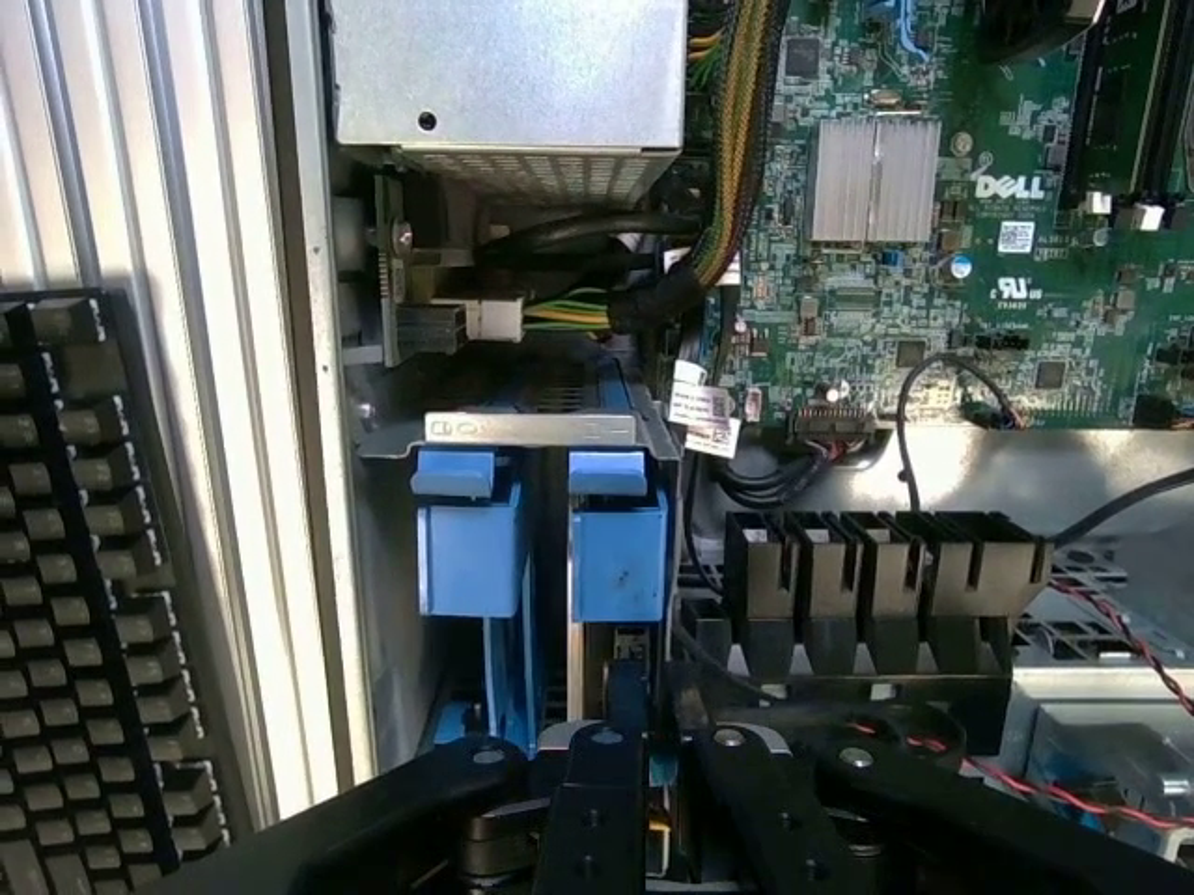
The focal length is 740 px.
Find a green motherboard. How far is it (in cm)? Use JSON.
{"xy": [1068, 299], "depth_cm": 28.7}
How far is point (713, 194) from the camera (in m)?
0.206
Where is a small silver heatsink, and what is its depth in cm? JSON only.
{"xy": [877, 163], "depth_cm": 26.5}
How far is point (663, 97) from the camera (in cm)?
13.1
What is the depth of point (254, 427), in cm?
32.2
